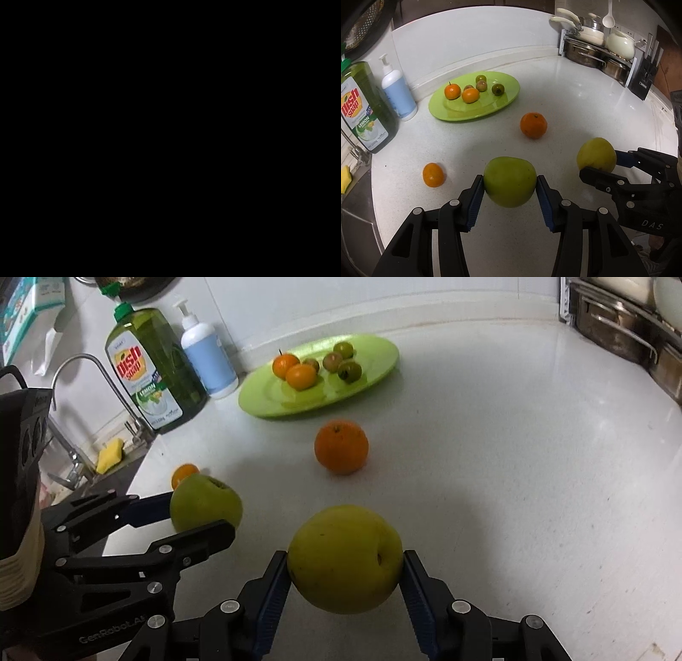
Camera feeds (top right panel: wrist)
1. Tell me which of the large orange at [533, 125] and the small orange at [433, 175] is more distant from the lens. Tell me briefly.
The large orange is the farther one.
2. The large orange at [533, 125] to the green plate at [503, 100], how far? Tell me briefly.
roughly 4.1 inches
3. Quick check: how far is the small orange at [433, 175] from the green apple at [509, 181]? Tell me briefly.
It's about 4.4 inches.
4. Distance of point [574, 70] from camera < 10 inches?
No
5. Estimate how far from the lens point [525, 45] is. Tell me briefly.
Looks like 17.5 inches.
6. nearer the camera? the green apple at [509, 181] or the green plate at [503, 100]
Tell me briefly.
Going with the green apple.
